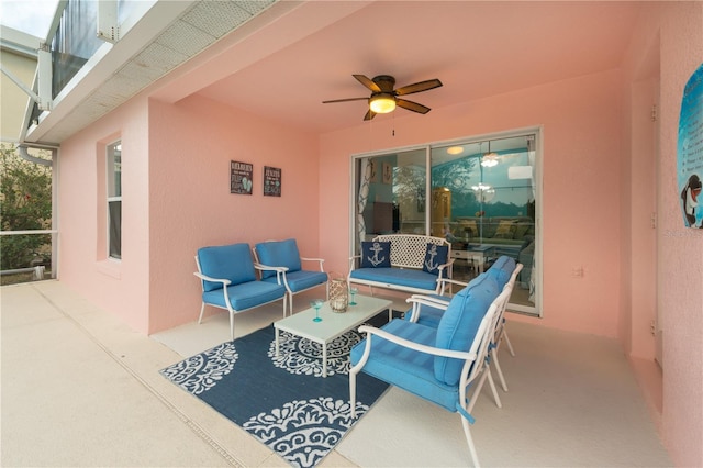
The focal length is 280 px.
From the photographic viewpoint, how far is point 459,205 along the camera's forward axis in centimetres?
400

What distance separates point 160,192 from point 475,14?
3368 mm

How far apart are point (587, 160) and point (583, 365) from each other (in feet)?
6.90

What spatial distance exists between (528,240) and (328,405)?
305cm

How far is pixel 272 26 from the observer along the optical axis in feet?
6.11

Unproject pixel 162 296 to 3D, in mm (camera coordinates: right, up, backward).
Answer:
(-2094, -686, -3139)

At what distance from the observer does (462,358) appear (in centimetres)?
139

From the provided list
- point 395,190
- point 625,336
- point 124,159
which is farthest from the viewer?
point 395,190

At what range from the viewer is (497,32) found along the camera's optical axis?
2.29m

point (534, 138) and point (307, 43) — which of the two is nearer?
point (307, 43)

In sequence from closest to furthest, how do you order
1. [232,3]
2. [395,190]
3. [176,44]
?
[232,3]
[176,44]
[395,190]

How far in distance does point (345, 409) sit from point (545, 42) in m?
3.33

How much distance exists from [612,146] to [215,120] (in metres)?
4.54

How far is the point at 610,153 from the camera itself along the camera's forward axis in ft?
9.77

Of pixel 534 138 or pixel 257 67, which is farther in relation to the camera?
pixel 534 138

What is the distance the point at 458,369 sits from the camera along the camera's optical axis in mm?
1468

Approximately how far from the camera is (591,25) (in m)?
2.23

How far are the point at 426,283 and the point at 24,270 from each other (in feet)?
24.8

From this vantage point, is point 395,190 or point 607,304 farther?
point 395,190

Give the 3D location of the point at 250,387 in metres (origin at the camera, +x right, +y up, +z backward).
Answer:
(-0.75, -1.15, -2.12)

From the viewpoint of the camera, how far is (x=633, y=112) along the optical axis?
2.47 m

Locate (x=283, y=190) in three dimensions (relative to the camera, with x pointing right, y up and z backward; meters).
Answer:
(-1.09, 0.70, -4.59)

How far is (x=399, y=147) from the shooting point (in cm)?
443
